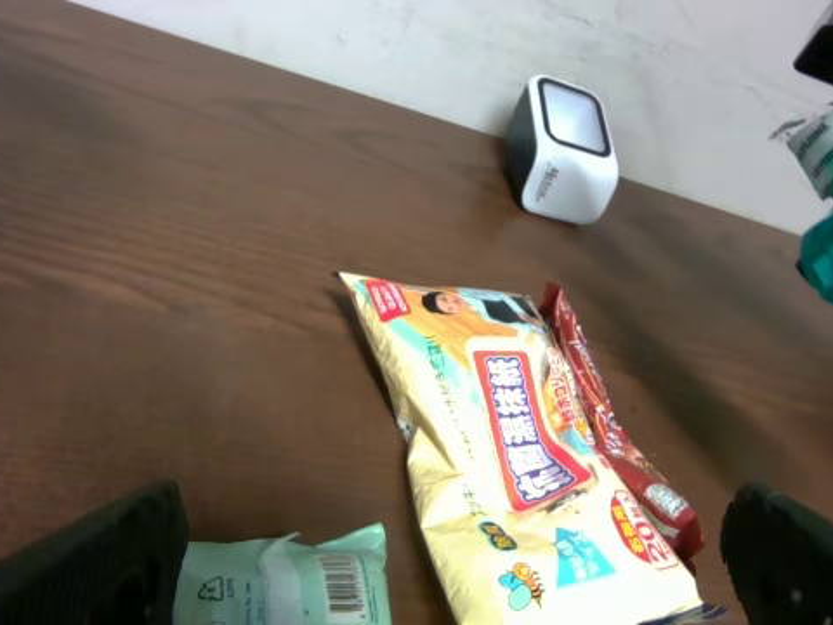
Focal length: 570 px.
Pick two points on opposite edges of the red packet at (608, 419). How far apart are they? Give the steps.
Real size ≈ 15.9 cm
Edge pixels: (541, 306), (691, 557)
Size in the image = √((691 - 541)² + (557 - 306)²) = 292 px
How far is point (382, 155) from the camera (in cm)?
48.5
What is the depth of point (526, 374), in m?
0.296
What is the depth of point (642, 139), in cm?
63.4
